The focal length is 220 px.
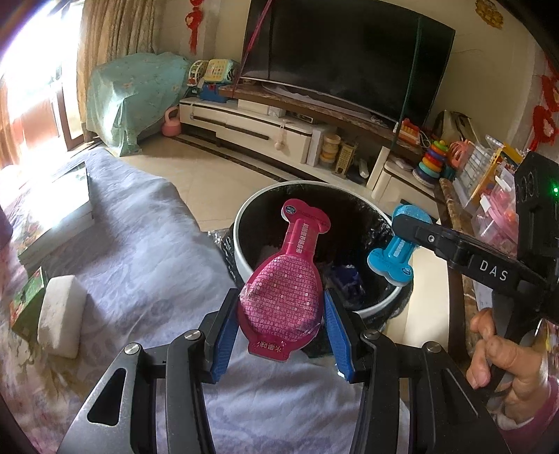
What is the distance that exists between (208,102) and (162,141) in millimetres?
543

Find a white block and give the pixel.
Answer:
(63,314)

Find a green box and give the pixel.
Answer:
(29, 304)

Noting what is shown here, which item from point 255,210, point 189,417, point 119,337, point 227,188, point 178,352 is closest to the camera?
point 189,417

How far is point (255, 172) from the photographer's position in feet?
4.323

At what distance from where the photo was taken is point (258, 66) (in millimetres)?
1050

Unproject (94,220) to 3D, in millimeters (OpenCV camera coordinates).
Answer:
(-247, -27, 214)

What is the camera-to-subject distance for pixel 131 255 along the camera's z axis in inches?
7.50

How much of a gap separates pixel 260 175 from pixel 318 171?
1.204ft

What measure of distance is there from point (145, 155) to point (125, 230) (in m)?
1.504

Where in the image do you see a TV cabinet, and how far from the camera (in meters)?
(265, 129), 1.090 meters

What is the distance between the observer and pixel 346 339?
0.076 metres

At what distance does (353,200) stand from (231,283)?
20.0cm

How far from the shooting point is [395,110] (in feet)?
2.887

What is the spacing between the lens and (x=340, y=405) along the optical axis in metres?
0.133

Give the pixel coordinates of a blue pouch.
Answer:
(392, 258)

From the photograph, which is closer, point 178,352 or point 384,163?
point 178,352

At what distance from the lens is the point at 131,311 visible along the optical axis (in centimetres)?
15.1

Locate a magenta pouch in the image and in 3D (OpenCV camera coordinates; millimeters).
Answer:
[285,290], at (1, 25, 110)

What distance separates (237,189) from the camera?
3.960ft

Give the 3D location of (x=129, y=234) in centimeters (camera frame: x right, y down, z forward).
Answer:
(-17.1, -0.7, 20.8)

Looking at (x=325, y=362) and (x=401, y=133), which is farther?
(x=401, y=133)

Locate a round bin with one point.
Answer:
(241, 254)
